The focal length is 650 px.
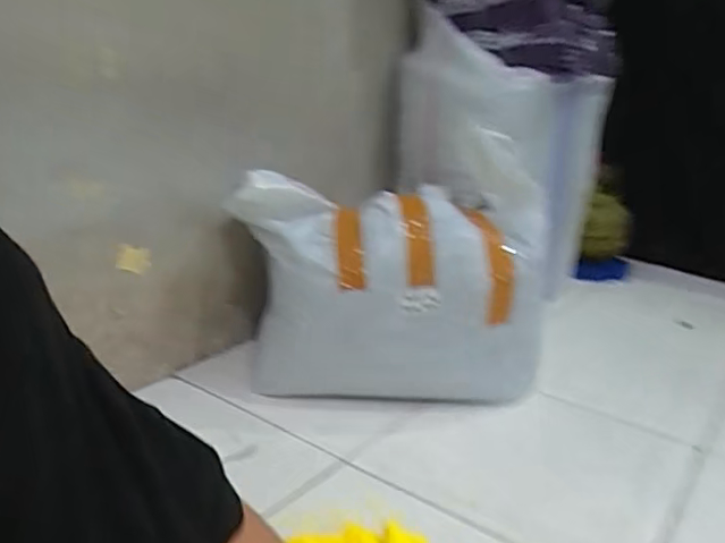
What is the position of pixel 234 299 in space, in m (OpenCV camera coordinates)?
(-0.217, 0.049, 1.114)

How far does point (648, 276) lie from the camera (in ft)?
5.97

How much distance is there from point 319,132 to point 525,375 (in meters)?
0.57

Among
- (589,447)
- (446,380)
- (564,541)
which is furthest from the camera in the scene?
(446,380)

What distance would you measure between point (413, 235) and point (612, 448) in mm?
432

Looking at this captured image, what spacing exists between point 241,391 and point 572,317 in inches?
32.85

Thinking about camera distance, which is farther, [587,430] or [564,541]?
[587,430]

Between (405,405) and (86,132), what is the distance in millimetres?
603

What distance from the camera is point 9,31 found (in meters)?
0.64

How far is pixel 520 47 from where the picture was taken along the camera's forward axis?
1.30 meters

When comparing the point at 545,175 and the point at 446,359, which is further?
the point at 545,175

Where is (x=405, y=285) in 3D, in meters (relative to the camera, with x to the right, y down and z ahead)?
(0.065, 0.021, 0.967)

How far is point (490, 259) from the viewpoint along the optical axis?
3.141 ft

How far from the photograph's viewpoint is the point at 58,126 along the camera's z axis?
0.79 m

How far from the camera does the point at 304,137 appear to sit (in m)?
1.25

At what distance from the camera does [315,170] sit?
1.33 m

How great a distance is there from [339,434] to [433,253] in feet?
0.98

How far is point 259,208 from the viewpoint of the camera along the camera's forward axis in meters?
0.97

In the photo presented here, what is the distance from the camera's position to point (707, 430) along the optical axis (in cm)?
102.7

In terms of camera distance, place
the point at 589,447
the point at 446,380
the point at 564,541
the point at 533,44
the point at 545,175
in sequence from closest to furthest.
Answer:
1. the point at 564,541
2. the point at 589,447
3. the point at 446,380
4. the point at 533,44
5. the point at 545,175

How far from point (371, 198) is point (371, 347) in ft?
0.77

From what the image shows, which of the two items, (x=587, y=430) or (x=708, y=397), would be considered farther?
(x=708, y=397)

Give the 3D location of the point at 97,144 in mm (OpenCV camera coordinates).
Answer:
(-328, -157, 823)
